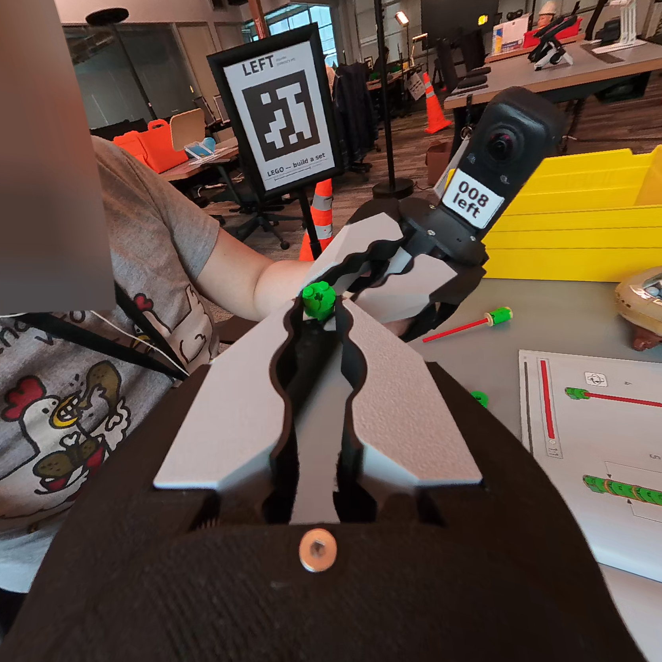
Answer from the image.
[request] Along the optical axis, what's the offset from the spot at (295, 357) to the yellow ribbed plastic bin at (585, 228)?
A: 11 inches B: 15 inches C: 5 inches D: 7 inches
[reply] A
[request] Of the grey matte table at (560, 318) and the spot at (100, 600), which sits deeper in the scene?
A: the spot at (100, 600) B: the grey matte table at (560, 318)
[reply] B
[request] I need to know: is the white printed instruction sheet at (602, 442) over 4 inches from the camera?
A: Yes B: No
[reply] A
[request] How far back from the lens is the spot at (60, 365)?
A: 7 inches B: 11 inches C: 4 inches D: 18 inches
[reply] B
